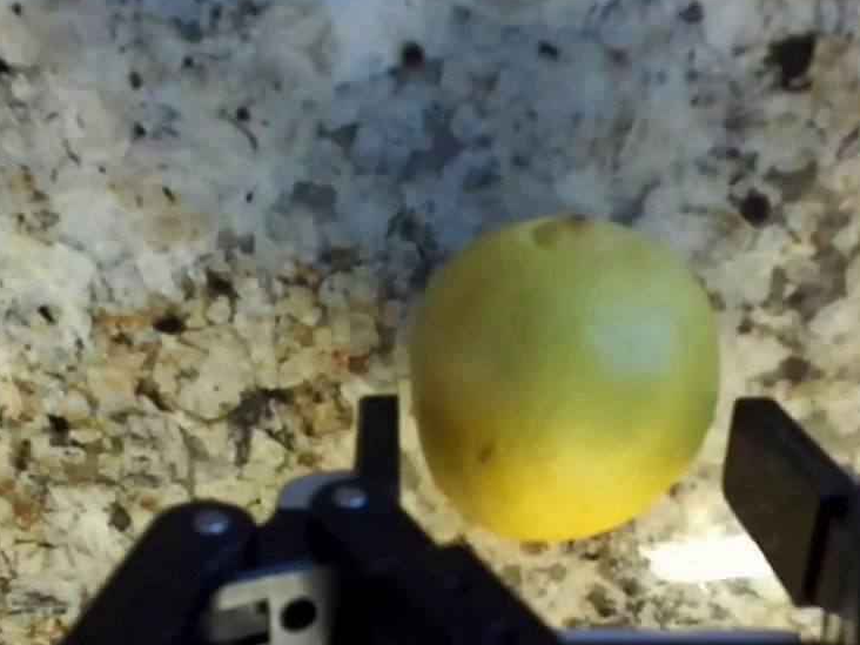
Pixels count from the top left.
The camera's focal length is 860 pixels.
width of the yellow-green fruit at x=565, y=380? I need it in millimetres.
roughly 52 millimetres
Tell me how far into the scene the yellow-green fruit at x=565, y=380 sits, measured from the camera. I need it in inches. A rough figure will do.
5 inches or so.
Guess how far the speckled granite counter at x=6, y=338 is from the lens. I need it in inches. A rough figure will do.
Around 9 inches.
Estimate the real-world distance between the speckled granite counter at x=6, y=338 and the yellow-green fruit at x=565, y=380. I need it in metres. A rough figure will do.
approx 0.15 metres
